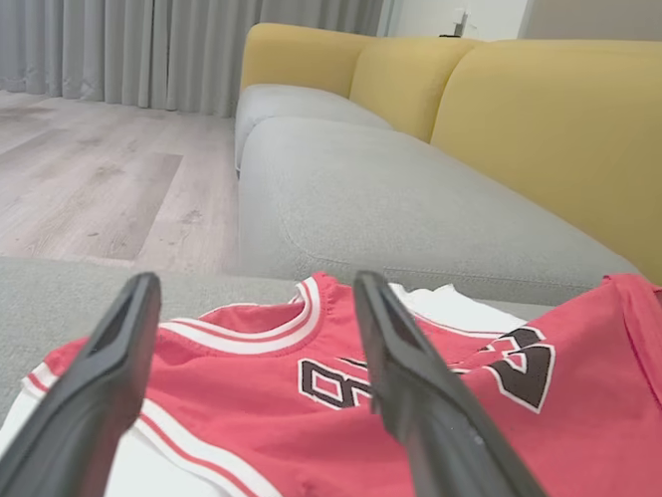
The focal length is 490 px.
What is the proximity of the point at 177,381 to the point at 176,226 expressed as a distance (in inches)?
50.28

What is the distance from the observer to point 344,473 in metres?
0.228

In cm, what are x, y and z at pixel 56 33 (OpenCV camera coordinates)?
(-187.5, -148.6, 308.0)

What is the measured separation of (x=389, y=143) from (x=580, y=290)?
2.379 feet

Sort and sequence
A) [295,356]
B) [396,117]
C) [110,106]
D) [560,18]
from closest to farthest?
[295,356] < [560,18] < [396,117] < [110,106]

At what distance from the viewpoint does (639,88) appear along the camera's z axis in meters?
0.891

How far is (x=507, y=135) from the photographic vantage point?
1.254m

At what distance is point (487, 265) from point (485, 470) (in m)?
0.621

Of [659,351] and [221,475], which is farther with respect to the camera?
[659,351]

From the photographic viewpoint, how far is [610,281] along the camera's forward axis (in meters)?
0.396

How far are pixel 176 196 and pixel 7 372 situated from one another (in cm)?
151.9

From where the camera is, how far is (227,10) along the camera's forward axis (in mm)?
3288

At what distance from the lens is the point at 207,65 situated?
3.390m

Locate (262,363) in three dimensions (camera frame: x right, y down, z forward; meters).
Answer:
(-0.039, 0.064, 0.270)

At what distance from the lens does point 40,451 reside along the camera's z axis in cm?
5.8

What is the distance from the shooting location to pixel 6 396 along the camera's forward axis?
235 millimetres

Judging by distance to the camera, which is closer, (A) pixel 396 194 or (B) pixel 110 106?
(A) pixel 396 194
